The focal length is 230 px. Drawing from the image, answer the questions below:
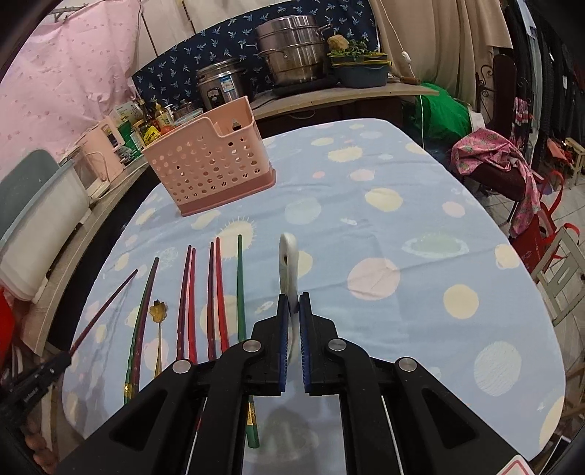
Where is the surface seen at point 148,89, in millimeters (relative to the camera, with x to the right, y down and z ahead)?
(-901, -972, 935)

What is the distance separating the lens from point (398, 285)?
7.23 inches

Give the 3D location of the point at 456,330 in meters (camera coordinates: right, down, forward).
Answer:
(0.132, 0.068, 0.139)

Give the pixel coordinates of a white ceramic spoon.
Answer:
(289,256)

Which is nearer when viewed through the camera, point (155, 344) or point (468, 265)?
point (468, 265)

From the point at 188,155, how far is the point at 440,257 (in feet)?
1.16

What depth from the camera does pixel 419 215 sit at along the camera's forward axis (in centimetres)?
23.0

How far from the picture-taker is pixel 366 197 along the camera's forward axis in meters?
0.27

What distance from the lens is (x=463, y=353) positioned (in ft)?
0.41

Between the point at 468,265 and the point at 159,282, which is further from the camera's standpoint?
the point at 159,282

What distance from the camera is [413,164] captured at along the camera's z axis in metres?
0.30

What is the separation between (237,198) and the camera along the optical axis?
34.9cm

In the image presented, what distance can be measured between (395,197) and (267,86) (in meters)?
1.23

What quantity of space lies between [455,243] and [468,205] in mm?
75

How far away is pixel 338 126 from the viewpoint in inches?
18.93

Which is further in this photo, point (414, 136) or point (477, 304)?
point (414, 136)

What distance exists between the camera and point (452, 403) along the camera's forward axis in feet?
0.13

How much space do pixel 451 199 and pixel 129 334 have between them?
0.45 metres
